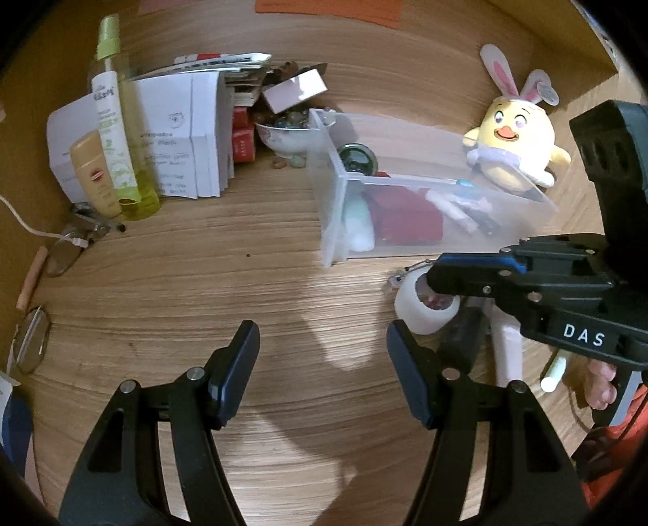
Determine whether the tape roll at pixel (421, 311) is located at a distance greater than 6 centimeters from the camera. Answer in JSON. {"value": true}
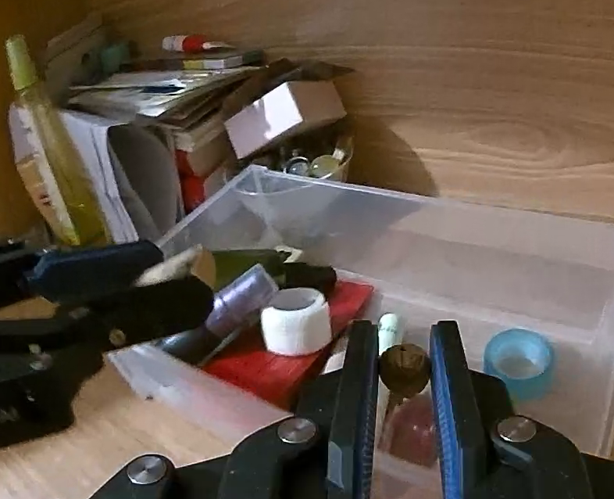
Determine whether the small brown ball at pixel (405, 368) is located at a distance greater than 27 centimeters from the camera. Answer in JSON. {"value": false}
